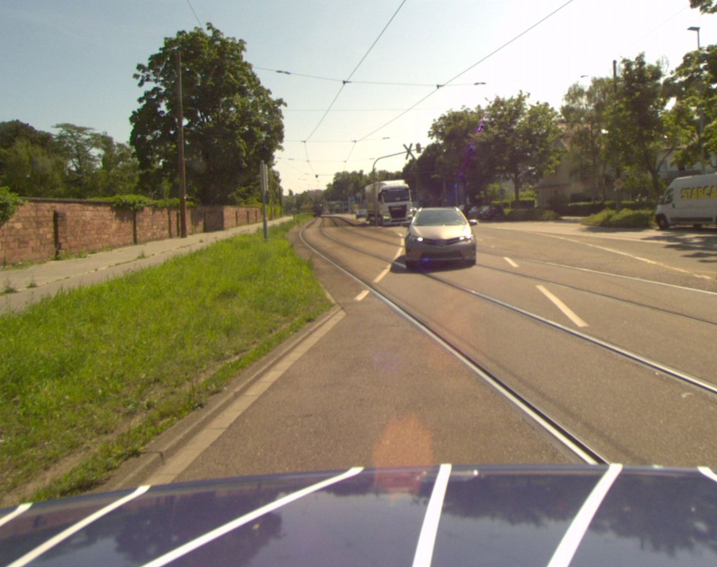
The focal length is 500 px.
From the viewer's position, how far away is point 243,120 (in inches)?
1514

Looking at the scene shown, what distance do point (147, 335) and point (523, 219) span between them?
39.9m

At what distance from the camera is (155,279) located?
1189 centimetres

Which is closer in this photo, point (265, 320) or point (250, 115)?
point (265, 320)

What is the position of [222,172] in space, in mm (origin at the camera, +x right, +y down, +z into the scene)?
(-9676, -8398, 39198)

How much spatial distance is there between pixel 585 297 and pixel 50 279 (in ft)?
43.9

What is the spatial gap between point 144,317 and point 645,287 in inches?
320

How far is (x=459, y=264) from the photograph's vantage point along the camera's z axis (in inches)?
523

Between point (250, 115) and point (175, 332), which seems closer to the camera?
point (175, 332)

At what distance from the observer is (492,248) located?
17388mm

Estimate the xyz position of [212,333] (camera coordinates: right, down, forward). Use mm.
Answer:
(-1665, 558, 6636)

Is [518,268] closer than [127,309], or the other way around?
[127,309]

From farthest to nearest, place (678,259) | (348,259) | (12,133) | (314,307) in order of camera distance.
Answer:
(12,133)
(348,259)
(678,259)
(314,307)

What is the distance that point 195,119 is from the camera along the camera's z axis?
37.1 meters

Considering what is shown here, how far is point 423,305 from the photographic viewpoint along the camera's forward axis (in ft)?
27.6

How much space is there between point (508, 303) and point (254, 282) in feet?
17.7

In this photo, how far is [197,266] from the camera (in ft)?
45.4

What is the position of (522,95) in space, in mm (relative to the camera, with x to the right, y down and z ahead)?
(15839, -17863, 44530)

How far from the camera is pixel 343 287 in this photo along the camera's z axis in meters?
11.2

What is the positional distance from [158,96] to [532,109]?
1267 inches

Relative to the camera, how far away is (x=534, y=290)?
8899 millimetres

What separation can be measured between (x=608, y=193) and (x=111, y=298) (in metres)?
43.1

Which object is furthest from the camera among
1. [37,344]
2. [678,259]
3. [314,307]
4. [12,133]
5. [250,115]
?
[12,133]
